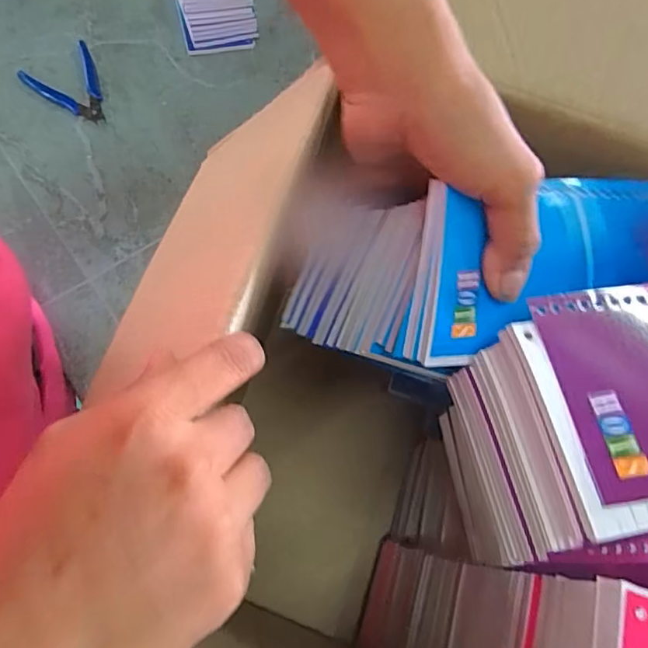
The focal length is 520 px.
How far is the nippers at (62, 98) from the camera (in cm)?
61.0
